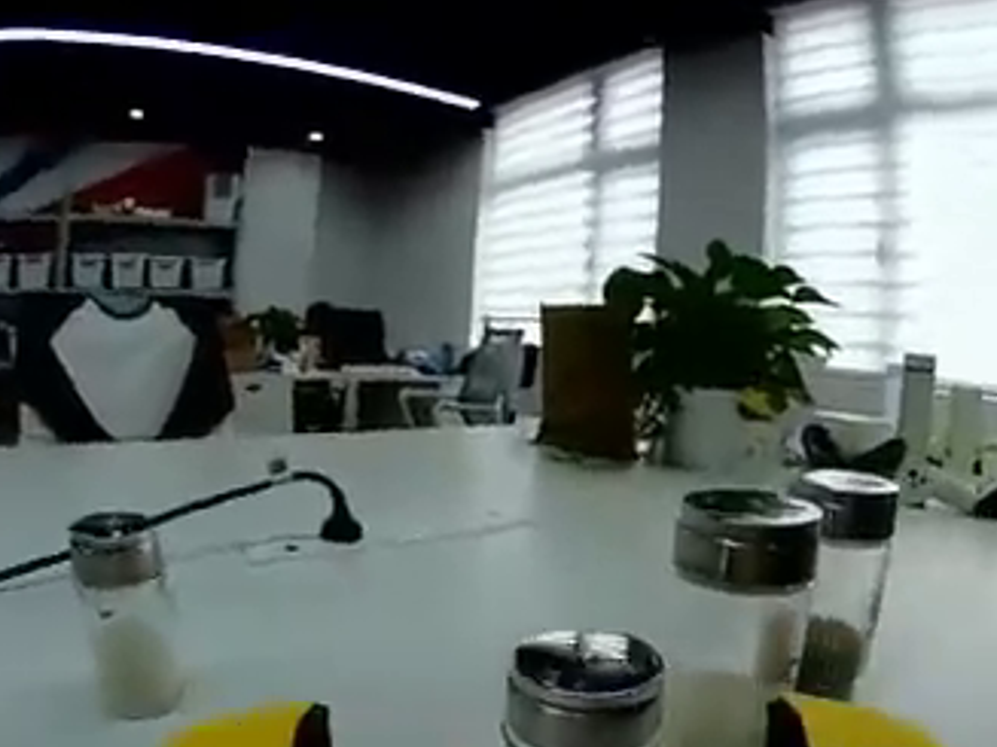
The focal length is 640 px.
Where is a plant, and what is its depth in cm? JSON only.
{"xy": [727, 324], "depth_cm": 93.1}
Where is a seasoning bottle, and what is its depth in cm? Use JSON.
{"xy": [748, 541], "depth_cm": 19.9}
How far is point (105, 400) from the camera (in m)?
0.958
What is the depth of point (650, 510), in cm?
70.2
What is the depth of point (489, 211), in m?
4.300
